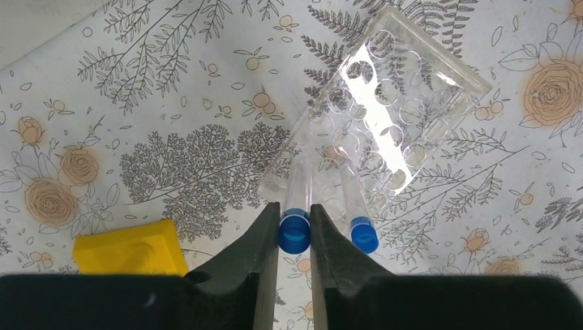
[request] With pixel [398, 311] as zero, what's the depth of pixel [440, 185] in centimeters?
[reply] 21.8 centimetres
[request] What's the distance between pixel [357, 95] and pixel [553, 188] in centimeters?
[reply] 16.2 centimetres
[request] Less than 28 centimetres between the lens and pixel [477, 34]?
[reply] yep
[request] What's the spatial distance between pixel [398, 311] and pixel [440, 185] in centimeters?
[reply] 23.9 centimetres
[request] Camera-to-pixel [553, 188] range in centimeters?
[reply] 24.8 centimetres
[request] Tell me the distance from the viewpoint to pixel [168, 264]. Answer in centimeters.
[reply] 26.2 centimetres
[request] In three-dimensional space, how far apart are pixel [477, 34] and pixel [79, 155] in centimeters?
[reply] 28.3 centimetres
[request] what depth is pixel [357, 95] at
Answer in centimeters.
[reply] 23.2 centimetres
